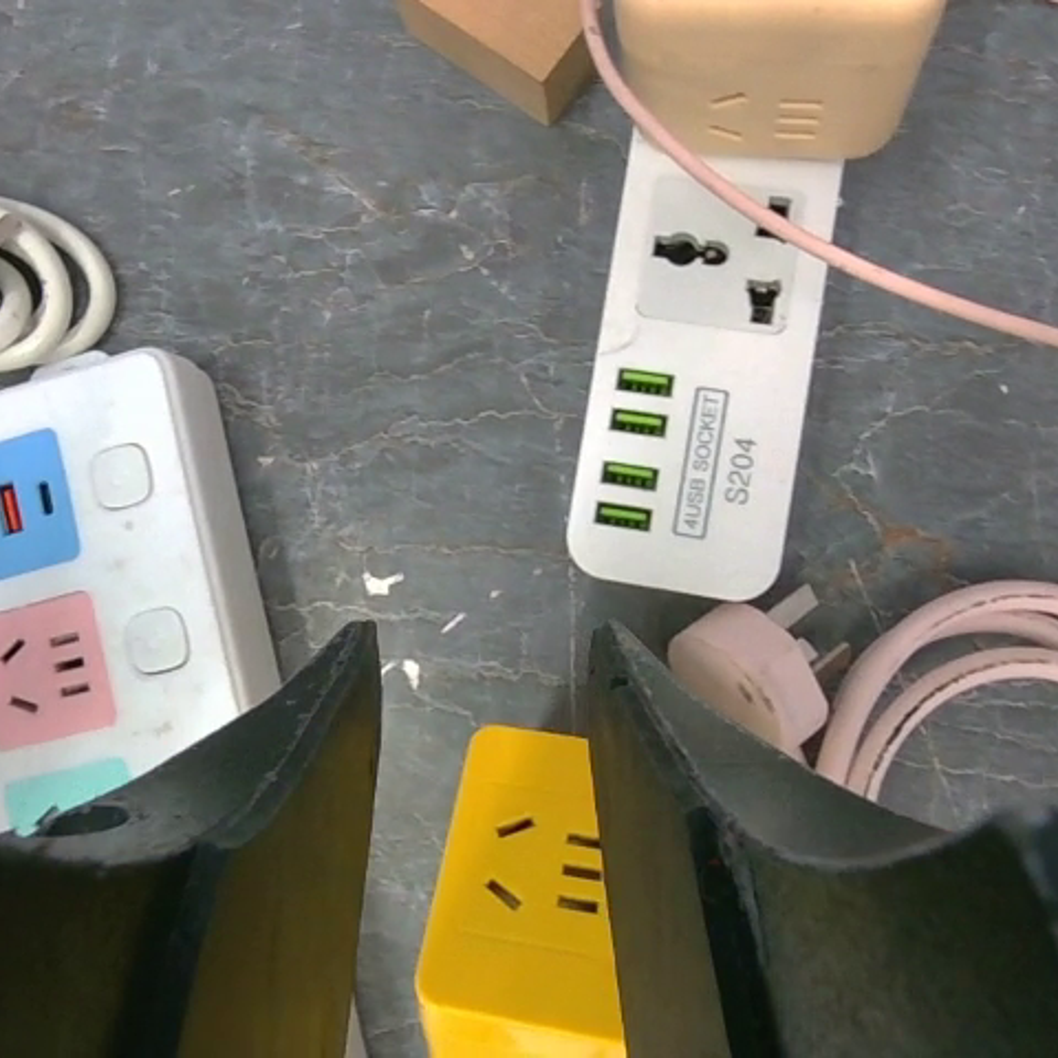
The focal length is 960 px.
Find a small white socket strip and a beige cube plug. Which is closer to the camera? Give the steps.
Small white socket strip: pixel (715, 287), depth ≈ 21.7 cm
Beige cube plug: pixel (774, 78), depth ≈ 17.8 cm
Depths: 17.8 < 21.7
Closer: beige cube plug
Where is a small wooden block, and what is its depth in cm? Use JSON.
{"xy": [541, 65], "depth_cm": 23.1}
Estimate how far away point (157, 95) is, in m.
0.271
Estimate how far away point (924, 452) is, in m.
0.239
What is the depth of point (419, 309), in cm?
25.8
